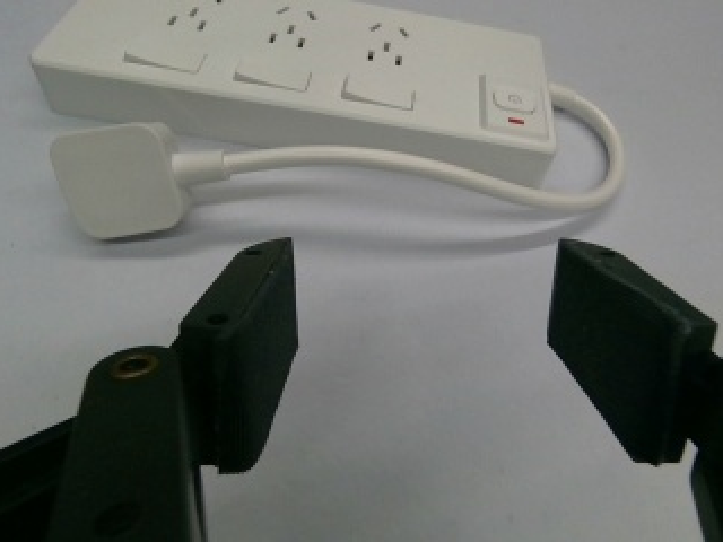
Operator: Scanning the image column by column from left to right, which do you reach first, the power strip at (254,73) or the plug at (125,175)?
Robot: the plug
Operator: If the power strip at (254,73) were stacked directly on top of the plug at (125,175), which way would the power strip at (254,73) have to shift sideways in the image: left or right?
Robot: left
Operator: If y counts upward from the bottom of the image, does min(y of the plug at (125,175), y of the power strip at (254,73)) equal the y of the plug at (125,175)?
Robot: yes
